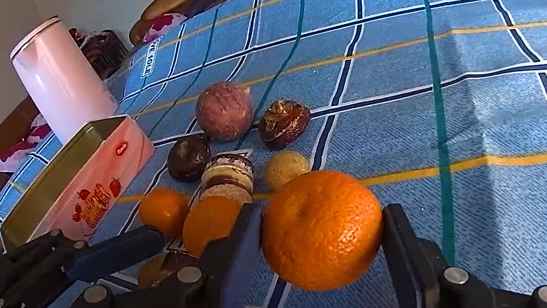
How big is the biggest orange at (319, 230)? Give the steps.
Real span ≈ 4.1 cm
Edges: (262, 230), (381, 230)
Span in the image = 381 - 262 = 119 px
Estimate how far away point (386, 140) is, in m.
0.195
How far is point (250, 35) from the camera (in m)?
0.428
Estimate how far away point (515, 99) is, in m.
0.173
